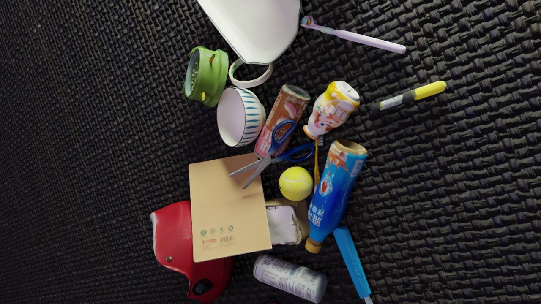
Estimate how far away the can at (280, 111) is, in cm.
73.3
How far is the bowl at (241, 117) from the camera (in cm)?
76.2
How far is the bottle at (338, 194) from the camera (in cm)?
70.0
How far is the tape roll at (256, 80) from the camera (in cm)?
74.0
